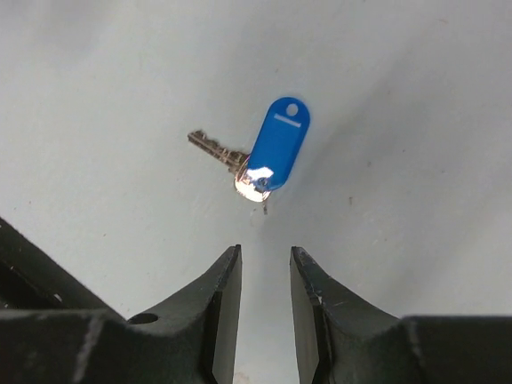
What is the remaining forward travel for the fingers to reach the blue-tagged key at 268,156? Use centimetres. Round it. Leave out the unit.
6
